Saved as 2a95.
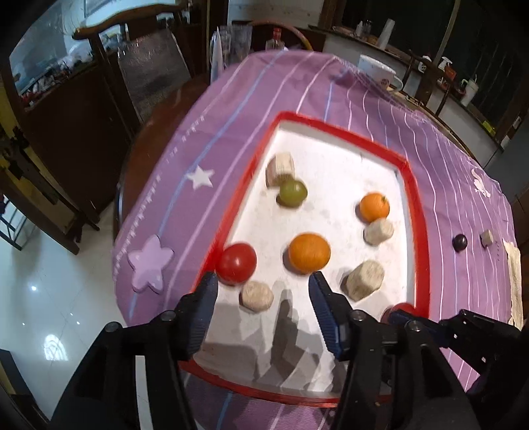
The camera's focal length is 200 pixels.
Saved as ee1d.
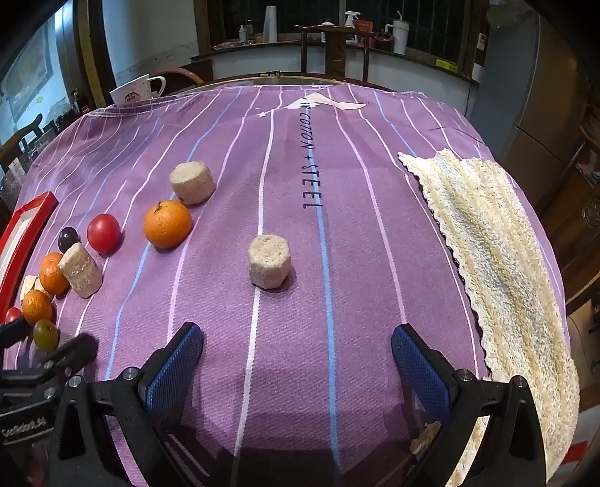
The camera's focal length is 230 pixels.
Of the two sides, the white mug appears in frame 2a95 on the right.
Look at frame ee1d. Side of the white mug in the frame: left.
